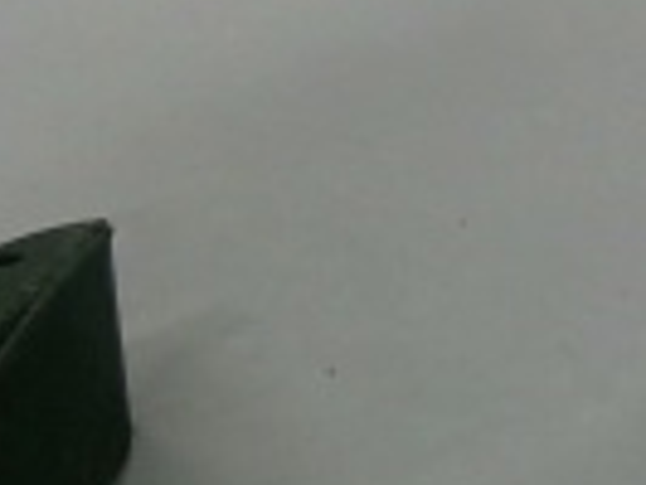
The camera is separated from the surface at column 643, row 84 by 137 mm.
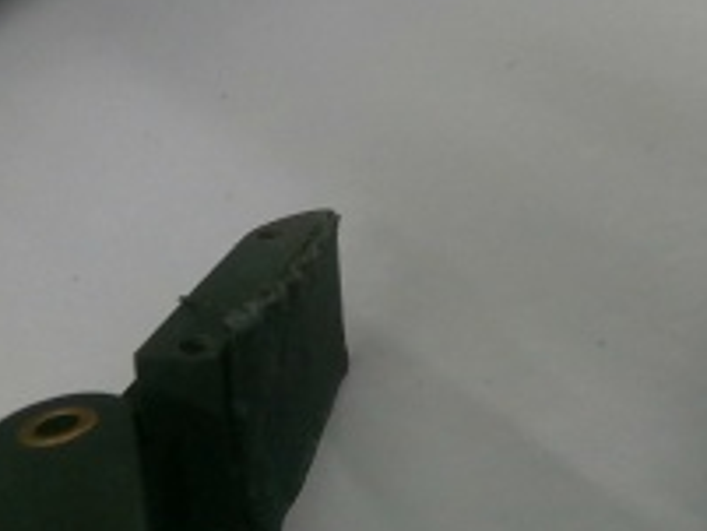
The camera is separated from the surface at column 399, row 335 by 109 mm.
